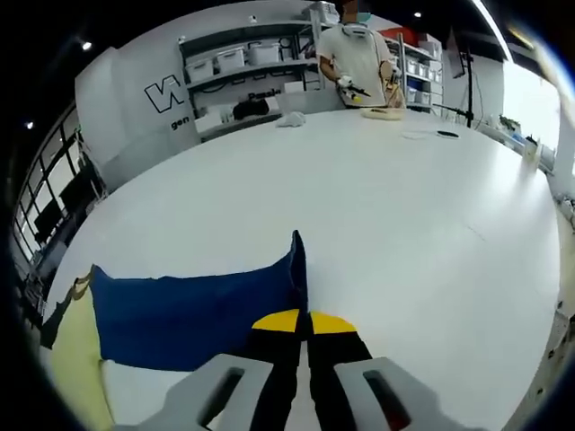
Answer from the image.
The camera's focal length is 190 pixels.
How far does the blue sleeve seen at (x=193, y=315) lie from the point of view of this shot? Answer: About 14.9 centimetres.
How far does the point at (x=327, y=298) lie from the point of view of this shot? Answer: About 15.8 centimetres.
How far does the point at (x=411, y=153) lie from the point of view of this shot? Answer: About 37.4 centimetres.
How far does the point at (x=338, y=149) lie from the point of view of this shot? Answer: About 42.6 centimetres.
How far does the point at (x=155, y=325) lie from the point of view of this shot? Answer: About 13.9 centimetres.
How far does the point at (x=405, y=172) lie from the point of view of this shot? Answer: About 30.7 centimetres.
